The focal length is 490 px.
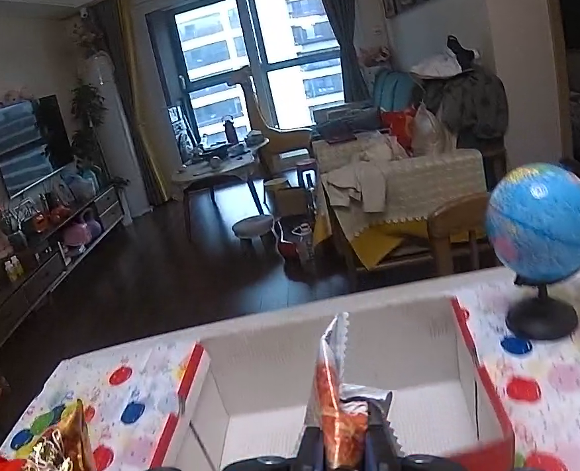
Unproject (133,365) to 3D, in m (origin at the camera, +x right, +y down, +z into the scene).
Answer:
(-0.243, 0.190, 0.711)

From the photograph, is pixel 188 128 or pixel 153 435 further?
pixel 188 128

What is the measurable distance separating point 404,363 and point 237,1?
4.95 m

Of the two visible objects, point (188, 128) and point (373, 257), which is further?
point (188, 128)

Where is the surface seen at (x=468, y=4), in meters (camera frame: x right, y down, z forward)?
(0.811, -1.154, 2.100)

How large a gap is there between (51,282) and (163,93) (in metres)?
2.56

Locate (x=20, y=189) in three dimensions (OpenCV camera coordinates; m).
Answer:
(-2.114, -0.440, 3.474)

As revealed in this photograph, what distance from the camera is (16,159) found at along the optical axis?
11.354ft

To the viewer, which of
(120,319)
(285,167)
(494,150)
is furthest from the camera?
(285,167)

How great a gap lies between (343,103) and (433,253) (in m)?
4.17

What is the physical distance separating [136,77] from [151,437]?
481.3cm

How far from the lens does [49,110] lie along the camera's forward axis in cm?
397.6

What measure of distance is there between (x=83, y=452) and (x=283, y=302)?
2.30 m

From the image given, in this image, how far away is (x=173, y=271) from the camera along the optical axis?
3235 mm

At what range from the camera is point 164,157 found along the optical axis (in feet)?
16.62

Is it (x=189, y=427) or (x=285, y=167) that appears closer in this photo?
(x=189, y=427)

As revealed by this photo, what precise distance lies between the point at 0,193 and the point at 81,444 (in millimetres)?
3720

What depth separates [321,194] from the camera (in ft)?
7.47

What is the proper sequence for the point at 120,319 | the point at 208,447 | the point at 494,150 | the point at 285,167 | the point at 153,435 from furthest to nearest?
1. the point at 285,167
2. the point at 120,319
3. the point at 494,150
4. the point at 153,435
5. the point at 208,447

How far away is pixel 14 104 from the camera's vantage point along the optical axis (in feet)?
11.48

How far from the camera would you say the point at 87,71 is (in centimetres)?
451.2

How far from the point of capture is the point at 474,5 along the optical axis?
2038 mm

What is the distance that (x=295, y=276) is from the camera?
2715mm
